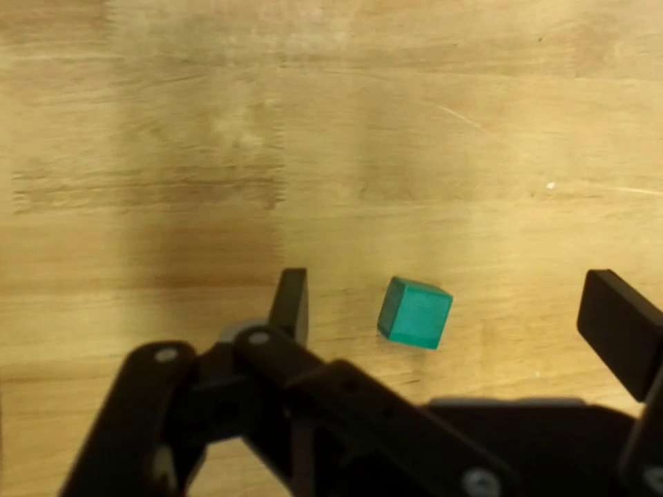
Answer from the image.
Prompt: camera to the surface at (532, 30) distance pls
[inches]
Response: 12 inches

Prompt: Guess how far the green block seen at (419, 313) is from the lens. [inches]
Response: 12 inches

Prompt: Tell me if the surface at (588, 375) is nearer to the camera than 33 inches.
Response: yes

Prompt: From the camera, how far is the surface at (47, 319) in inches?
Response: 11 inches

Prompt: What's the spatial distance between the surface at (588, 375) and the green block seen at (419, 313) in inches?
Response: 6 inches

